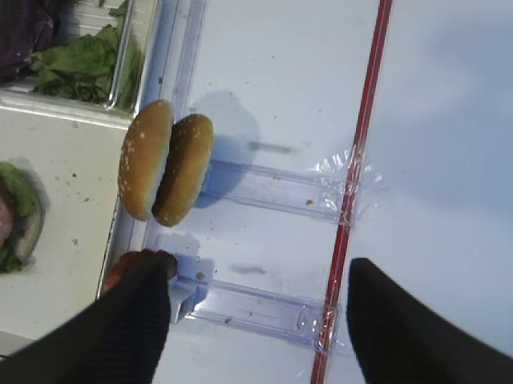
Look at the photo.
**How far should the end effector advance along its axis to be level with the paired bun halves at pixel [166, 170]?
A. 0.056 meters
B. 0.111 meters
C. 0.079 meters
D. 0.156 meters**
D

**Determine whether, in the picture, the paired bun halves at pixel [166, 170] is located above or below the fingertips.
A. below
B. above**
B

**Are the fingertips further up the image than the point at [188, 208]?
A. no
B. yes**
A

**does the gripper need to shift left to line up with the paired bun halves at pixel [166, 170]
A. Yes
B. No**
A

